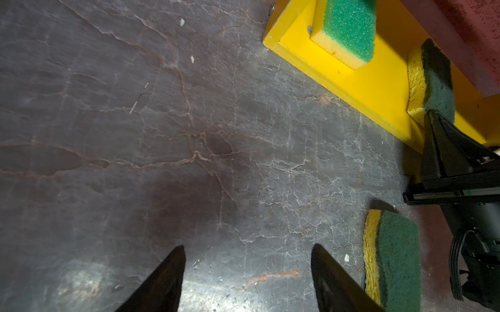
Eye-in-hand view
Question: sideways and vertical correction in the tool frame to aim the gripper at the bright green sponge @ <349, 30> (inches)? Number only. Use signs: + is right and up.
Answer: 4.0, 4.5

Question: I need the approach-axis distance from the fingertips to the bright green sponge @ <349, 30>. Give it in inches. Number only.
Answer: 5.9

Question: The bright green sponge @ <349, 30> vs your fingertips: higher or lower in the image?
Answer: higher

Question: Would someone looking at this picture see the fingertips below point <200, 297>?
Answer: no

